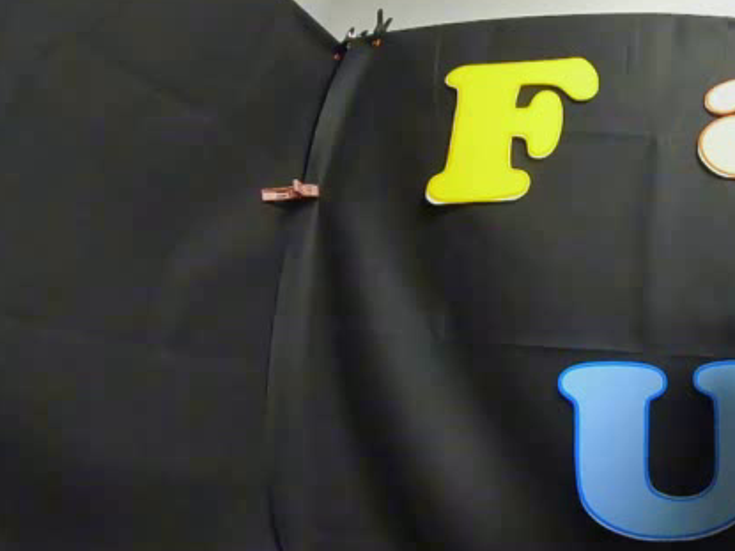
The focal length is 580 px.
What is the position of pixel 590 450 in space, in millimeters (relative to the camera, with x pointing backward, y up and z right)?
(-688, -272, 289)

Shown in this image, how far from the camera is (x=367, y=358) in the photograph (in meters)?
0.882

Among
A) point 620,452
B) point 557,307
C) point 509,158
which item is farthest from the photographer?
point 509,158

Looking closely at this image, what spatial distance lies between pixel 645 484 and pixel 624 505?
0.153 feet

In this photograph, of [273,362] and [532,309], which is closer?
[532,309]

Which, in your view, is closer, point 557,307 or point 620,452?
point 620,452

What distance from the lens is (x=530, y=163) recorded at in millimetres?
850

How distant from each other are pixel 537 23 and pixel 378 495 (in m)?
0.948

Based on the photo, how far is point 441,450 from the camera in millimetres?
807

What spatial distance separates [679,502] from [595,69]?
2.577ft

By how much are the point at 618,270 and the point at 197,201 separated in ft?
2.088

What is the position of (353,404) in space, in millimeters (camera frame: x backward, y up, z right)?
(-885, -223, -31)

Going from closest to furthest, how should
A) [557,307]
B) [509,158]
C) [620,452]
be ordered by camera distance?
[620,452]
[557,307]
[509,158]

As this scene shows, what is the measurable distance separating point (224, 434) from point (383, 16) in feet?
3.161

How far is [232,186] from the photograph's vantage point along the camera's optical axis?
893 millimetres

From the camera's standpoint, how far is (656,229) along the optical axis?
720mm

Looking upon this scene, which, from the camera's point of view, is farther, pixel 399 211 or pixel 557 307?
pixel 399 211

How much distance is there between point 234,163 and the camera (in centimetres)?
89.7

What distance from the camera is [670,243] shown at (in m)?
0.704

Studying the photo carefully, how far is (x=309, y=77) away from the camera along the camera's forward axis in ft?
3.423

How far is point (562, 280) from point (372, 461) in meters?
0.431

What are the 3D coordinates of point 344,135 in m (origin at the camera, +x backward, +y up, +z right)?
(-1.034, 0.284, -0.062)

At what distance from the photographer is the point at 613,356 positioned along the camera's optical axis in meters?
0.705
